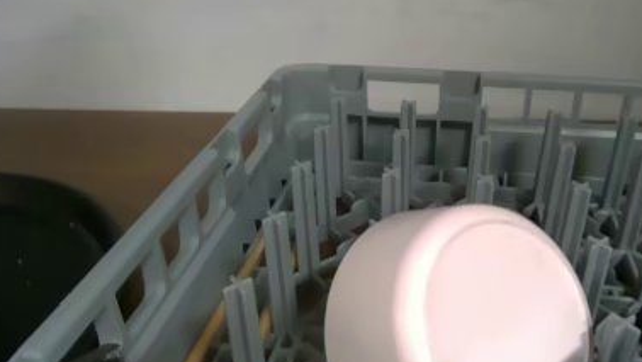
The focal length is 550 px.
Can you see whether point (379, 140) or point (272, 284) is farther from the camera? Reply in plain English.
That's point (379, 140).
Which of these two is further from the camera: point (106, 150), point (636, 293)? Reply in plain English.
That would be point (106, 150).
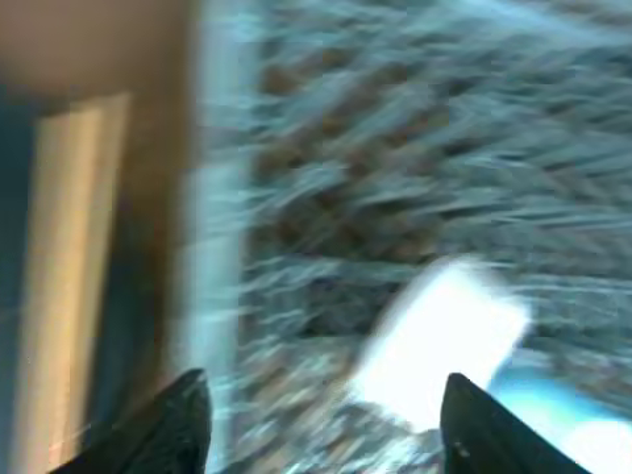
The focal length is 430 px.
Can you see whether point (132, 149) or point (591, 32) is farther from the camera? Reply in plain English.
That's point (591, 32).
Which of these two is further from the camera: point (123, 433), point (170, 231)? Reply in plain English.
That would be point (170, 231).
